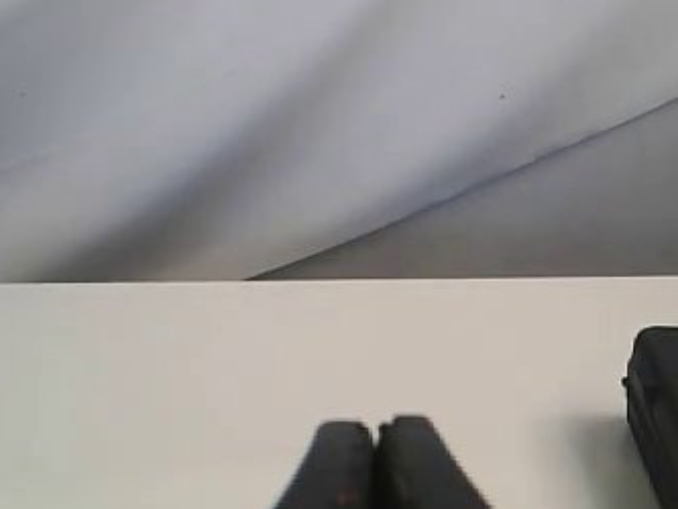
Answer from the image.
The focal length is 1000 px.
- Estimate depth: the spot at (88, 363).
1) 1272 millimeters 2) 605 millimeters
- 2
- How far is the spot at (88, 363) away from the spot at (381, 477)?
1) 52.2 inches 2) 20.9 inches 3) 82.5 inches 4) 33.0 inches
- 2
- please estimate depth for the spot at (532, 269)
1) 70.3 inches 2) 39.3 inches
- 2
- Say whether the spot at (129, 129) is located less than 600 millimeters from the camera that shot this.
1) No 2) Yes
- 1
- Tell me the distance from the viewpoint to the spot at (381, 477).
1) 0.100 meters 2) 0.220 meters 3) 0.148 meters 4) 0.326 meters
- 1
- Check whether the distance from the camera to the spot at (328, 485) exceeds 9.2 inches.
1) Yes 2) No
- 2
